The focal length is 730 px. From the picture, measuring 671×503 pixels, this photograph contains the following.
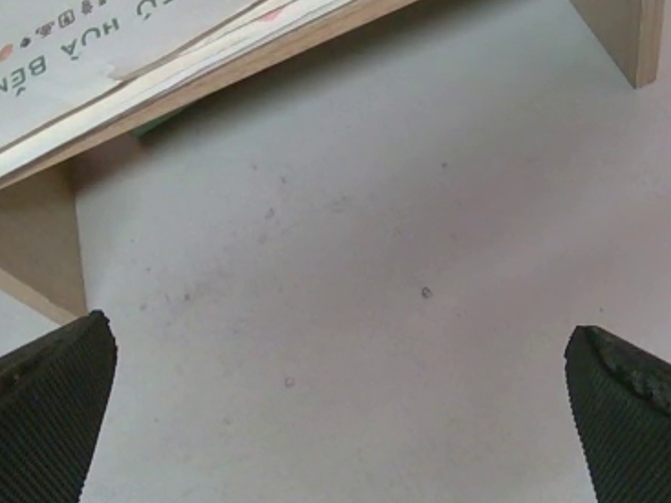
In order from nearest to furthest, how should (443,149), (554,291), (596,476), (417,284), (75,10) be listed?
1. (596,476)
2. (75,10)
3. (554,291)
4. (417,284)
5. (443,149)

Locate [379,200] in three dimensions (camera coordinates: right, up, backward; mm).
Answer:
(23, 27, -377)

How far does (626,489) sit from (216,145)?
34.6 centimetres

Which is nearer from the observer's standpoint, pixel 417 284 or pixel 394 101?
pixel 417 284

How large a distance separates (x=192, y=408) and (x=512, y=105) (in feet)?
0.74

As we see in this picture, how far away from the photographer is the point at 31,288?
0.35 m

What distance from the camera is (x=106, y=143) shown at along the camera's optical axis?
0.46 meters

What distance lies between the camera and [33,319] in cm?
40.7

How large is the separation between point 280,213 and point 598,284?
0.547 ft

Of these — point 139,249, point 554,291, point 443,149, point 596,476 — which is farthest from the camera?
point 139,249

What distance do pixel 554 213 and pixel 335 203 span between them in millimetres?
112

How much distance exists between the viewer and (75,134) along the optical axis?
275 millimetres

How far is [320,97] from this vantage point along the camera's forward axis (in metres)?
0.42

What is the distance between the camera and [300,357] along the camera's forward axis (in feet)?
1.14

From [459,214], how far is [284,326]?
10.3 cm

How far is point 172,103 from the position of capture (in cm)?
28.4

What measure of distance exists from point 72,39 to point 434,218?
0.18 meters

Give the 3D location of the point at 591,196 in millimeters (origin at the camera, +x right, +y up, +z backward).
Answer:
(122, 26, -344)

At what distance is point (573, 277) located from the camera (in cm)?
32.8

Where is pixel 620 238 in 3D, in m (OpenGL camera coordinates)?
(0.131, 0.006, -0.330)

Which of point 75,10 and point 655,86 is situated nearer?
point 75,10

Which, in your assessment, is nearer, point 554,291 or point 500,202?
point 554,291

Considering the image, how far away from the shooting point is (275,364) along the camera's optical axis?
1.152 ft
